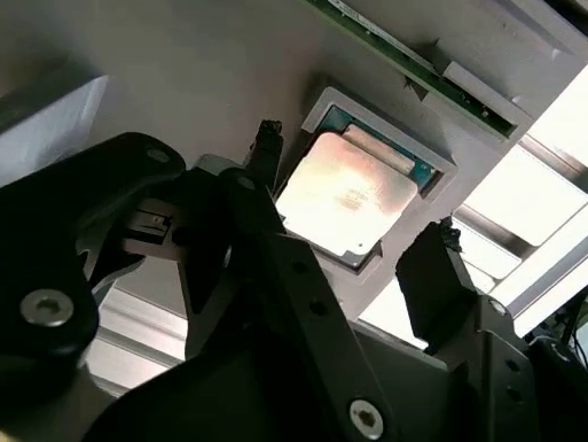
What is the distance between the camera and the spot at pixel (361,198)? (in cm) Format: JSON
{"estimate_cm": 16.9}
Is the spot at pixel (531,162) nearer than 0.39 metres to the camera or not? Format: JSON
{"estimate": true}
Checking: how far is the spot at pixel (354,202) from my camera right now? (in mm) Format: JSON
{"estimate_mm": 170}
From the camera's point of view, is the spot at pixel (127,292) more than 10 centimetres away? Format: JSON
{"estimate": true}
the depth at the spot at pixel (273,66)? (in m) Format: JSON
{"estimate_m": 0.161}
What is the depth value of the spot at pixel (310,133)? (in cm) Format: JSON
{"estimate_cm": 17.0}
